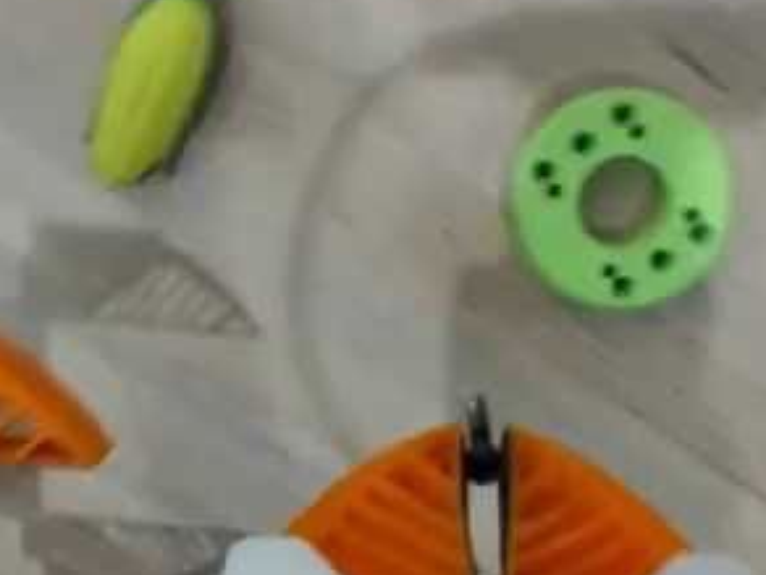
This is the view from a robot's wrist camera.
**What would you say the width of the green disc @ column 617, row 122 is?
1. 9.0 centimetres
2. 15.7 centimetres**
1

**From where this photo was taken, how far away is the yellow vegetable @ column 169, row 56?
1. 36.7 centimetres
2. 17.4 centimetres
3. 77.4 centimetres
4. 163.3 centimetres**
1

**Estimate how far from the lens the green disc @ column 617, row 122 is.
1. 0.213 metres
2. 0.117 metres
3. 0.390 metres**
3

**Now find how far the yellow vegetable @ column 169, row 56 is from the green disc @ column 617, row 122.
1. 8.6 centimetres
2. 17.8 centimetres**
2

